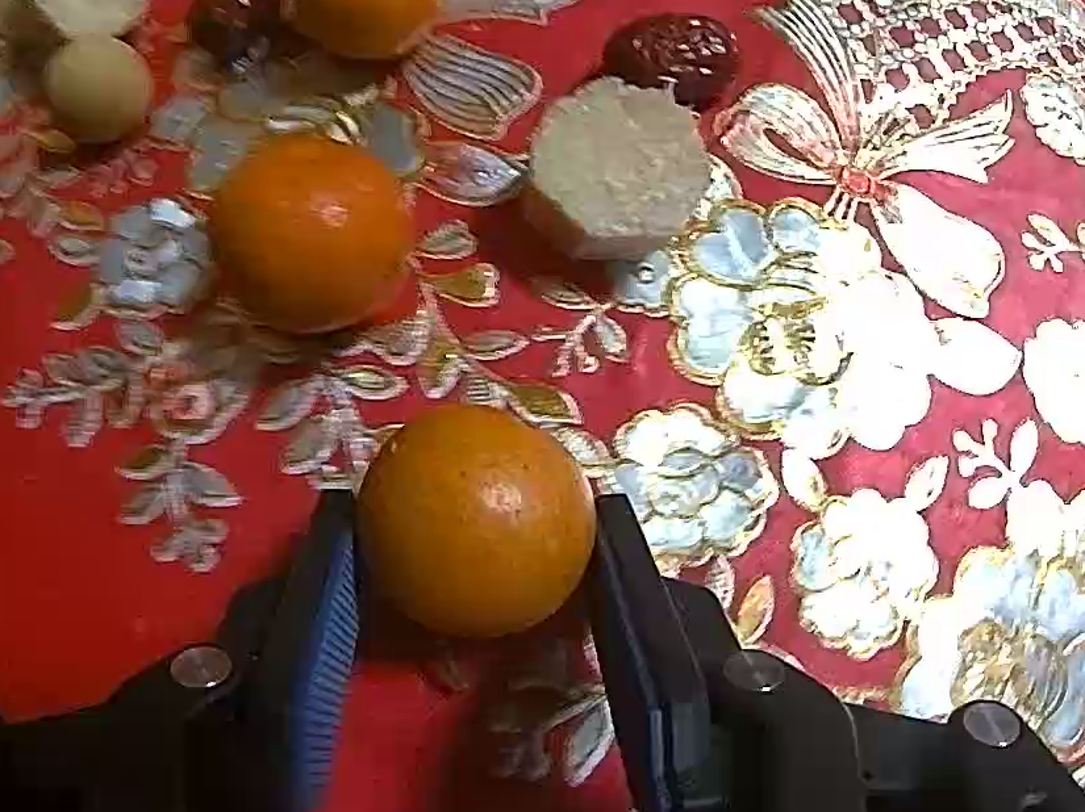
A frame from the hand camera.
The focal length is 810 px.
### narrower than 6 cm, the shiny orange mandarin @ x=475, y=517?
Yes

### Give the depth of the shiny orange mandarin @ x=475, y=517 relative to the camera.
9.9 cm

